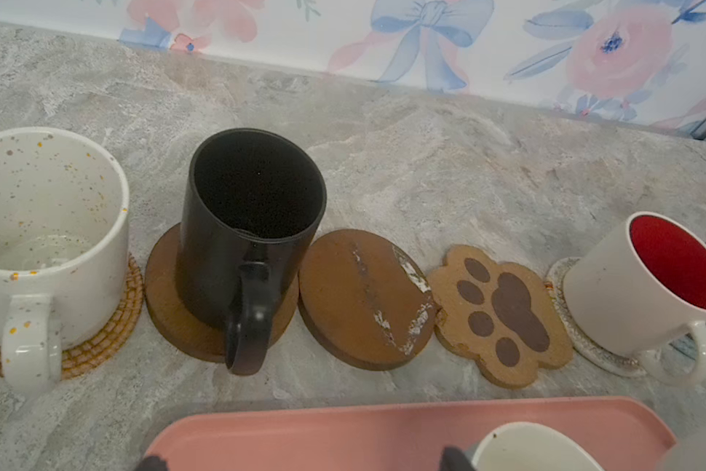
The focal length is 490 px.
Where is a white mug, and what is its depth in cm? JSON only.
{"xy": [647, 289], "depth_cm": 35.7}
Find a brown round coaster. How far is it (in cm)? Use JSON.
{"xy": [94, 349], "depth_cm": 29.7}
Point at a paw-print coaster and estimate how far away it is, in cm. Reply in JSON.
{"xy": [501, 325], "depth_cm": 39.0}
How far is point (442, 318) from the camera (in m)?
0.378
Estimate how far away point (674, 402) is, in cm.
39.0
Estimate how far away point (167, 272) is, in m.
0.335
